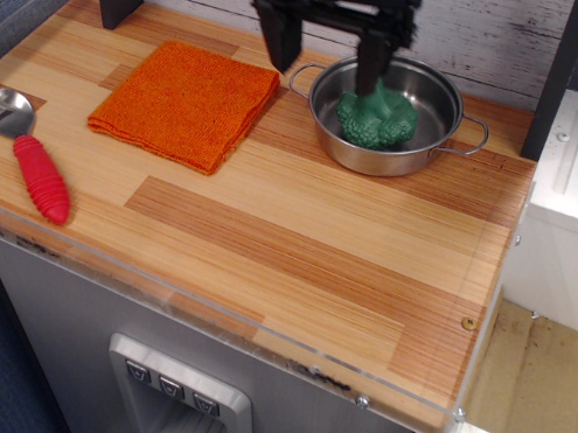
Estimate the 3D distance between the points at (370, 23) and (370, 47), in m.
0.013
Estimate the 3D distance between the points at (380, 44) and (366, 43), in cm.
0.8
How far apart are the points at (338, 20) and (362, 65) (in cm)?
2.9
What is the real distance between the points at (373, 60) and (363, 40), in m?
0.014
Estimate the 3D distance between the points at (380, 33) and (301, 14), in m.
0.053
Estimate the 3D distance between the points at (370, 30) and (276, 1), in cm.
6.0
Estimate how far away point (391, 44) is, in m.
0.396
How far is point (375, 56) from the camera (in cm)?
39.6
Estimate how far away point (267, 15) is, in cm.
41.6
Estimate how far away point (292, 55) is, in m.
0.449
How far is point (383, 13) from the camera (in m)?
0.389
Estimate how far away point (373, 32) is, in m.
0.386
